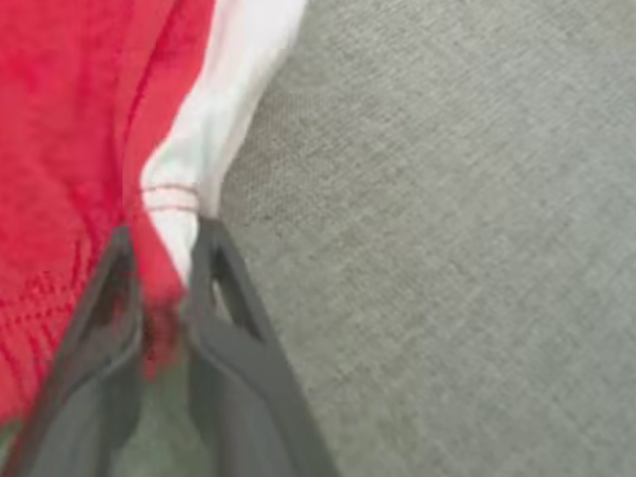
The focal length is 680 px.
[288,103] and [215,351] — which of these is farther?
[288,103]

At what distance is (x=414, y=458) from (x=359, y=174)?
2.00 inches

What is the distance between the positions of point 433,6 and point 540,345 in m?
0.083

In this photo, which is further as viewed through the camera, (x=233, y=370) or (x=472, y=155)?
(x=472, y=155)

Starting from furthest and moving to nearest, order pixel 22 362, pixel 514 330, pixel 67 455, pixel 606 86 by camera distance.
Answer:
pixel 606 86, pixel 514 330, pixel 22 362, pixel 67 455

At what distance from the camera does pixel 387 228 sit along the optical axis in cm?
12.5

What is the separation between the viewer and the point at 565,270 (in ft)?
0.437

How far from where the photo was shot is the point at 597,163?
151mm

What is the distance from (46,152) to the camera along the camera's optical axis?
0.105 meters

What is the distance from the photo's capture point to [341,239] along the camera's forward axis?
120mm

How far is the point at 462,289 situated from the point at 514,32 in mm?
74

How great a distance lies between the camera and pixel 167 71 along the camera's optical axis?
110 millimetres

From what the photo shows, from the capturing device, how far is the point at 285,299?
0.363ft

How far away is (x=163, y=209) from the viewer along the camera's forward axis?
0.311 ft

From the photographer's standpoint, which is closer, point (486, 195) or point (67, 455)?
point (67, 455)

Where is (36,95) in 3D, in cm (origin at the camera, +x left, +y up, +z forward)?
(4.8, 2.5, 10.9)

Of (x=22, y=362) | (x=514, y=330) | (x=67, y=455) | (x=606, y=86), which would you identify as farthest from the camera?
(x=606, y=86)

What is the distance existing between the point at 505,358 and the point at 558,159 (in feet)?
0.160

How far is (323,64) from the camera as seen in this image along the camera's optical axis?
14.3cm

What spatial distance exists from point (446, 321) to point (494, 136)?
46 millimetres

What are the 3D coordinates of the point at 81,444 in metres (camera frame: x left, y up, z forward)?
(0.024, -0.021, 0.065)

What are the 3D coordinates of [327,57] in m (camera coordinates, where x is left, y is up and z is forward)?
(-0.002, 0.038, 0.144)

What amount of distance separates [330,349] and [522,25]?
10.1 centimetres
